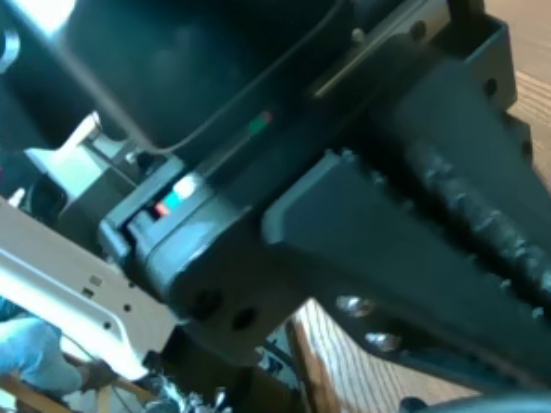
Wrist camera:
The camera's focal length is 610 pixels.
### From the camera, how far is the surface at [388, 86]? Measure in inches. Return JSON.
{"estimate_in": 4.4}

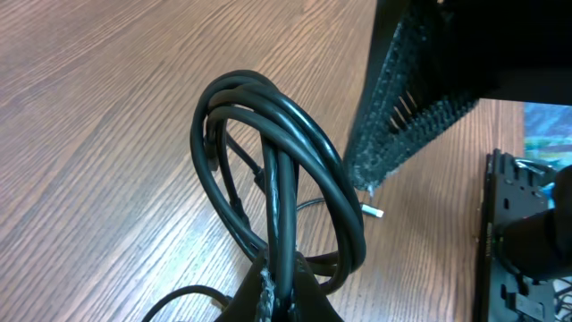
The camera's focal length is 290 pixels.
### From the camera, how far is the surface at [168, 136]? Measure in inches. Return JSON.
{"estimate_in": 14.1}

